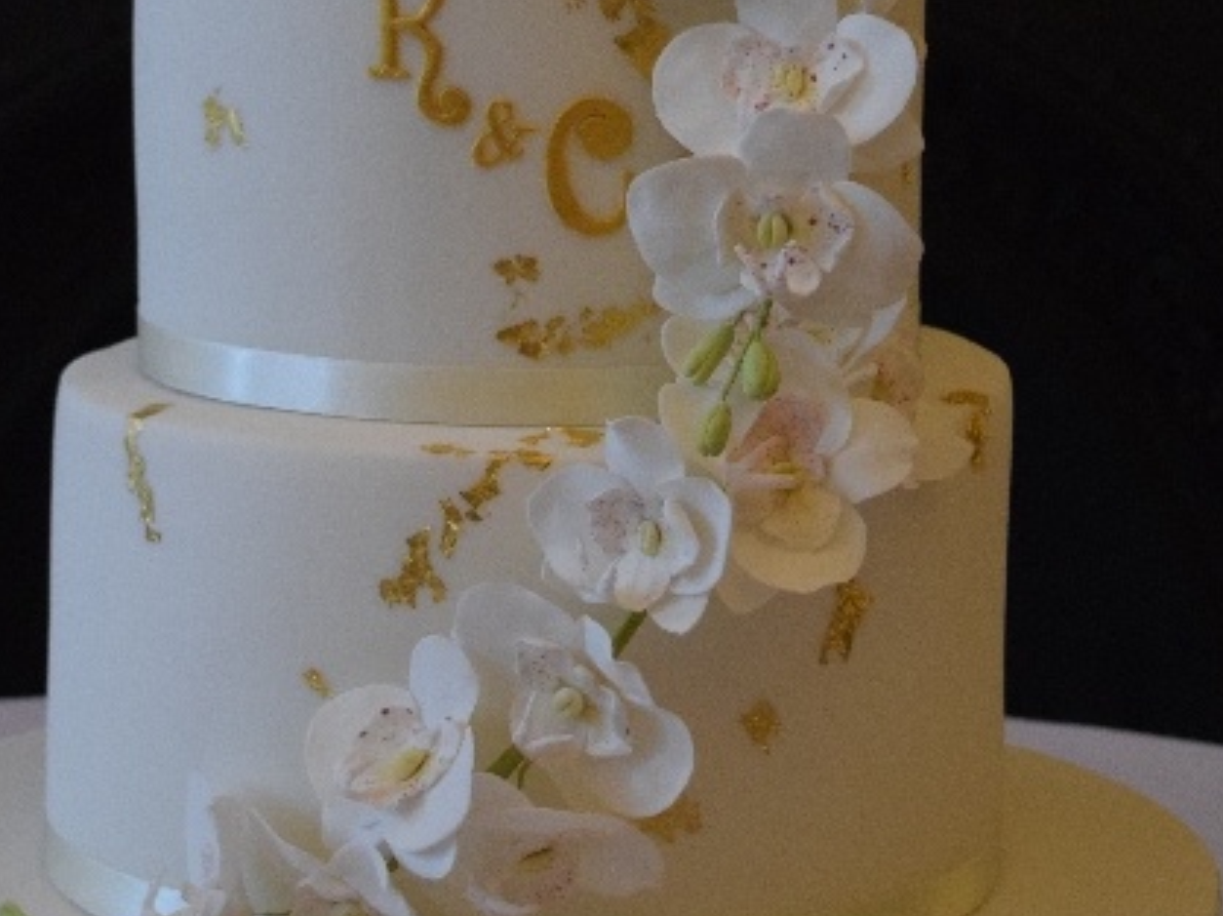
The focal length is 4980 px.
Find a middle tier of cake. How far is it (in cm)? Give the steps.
Pixel: (405, 141)
Edge pixels: (136, 112), (914, 194)
Apparent size = sqrt((914 - 136)^2 + (194 - 112)^2) = 782 px
True size: about 20.2 cm
Distance = focal length * true size / apparent size = 4980 * 20.2 / 782 = 128.6 cm
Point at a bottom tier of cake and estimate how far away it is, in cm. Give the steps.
Pixel: (390, 563)
Edge pixels: (57, 589), (996, 765)
Apparent size = sqrt((996 - 57)^2 + (765 - 589)^2) = 955 px
True size: about 24.7 cm
Distance = focal length * true size / apparent size = 4980 * 24.7 / 955 = 128.8 cm
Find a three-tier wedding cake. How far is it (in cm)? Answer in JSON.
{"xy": [528, 519], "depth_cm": 124.4}
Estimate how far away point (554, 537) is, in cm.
121.9
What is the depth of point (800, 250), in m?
1.219
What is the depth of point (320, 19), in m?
1.296
